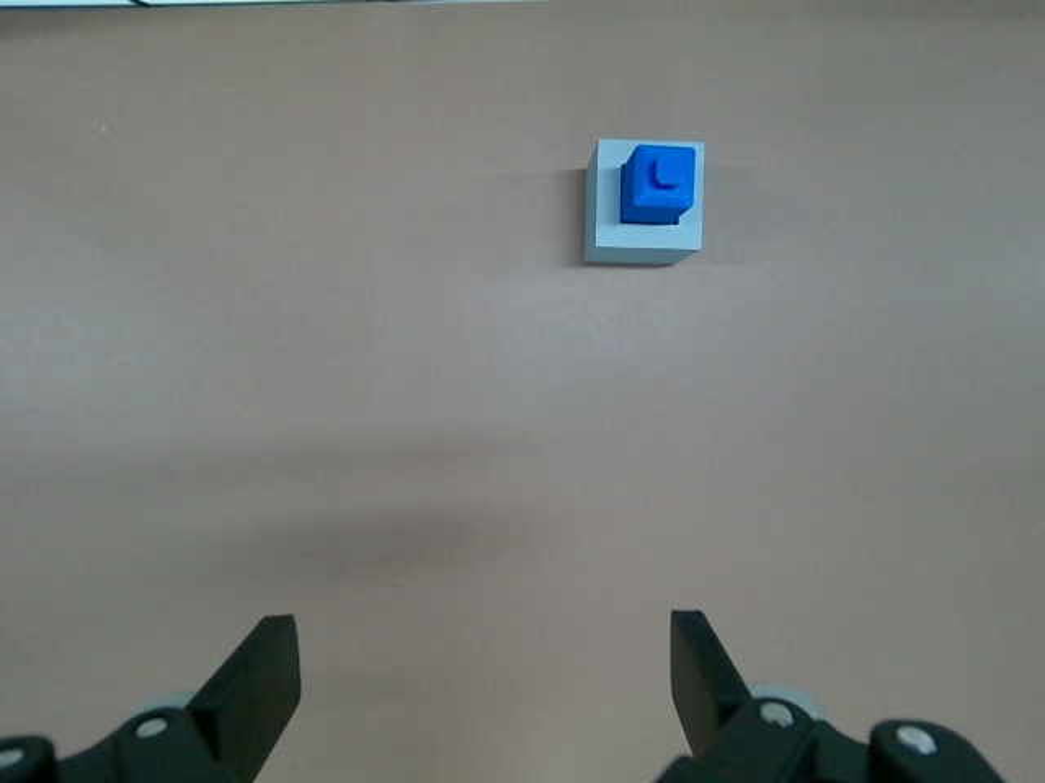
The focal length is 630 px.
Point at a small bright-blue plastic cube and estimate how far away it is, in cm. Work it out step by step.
Position in the image: (658, 175)
Opposite edges: (658, 145), (658, 224)
Span in pixels = 224 - 145 = 79 px
Real span ≈ 6.3 cm
Distance from the camera = focal length · real span / span in pixels = 630 · 6.3 / 79 = 50.2 cm
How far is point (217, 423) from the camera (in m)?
0.588
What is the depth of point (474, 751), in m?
0.603
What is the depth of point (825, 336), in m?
0.608
